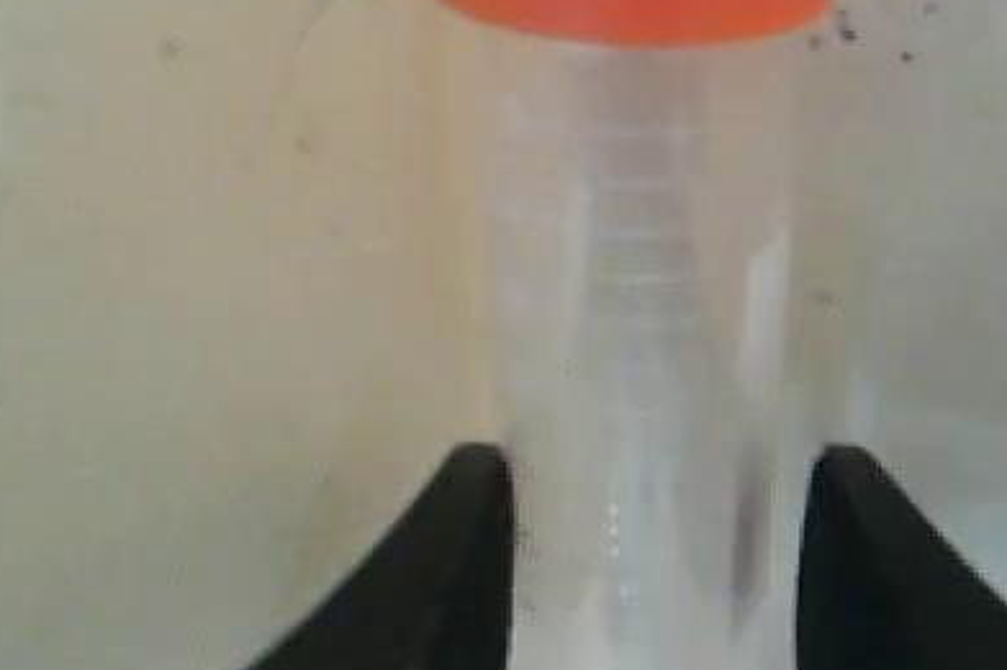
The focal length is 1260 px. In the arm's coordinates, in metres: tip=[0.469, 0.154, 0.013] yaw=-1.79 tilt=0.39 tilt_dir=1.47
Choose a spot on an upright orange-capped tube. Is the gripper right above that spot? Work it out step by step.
Upright orange-capped tube: at (633, 157)
Spot straight below the gripper: (670, 541)
Gap right in the picture ≈ -0.001 m
Gap up in the picture ≈ 0.041 m
Picture right, in the arm's axes = (cos(yaw), sin(yaw)) = (cos(-1.79), sin(-1.79)) = (-0.217, -0.976)
Picture up, in the arm's axes = (-sin(yaw), cos(yaw)) = (0.976, -0.217)
Move = gap right × picture right + gap up × picture up = -0.001 × (-0.217, -0.976) + 0.041 × (0.976, -0.217) = (0.040, -0.008) m
New position = tip + move = (0.469, 0.154) + (0.040, -0.008) = (0.509, 0.146) m
Length of the move = √(0.040² + (-0.008)²) = 0.041 m
Lined up (within 0.02 m)? 0.041 ≥ 0.02, so no
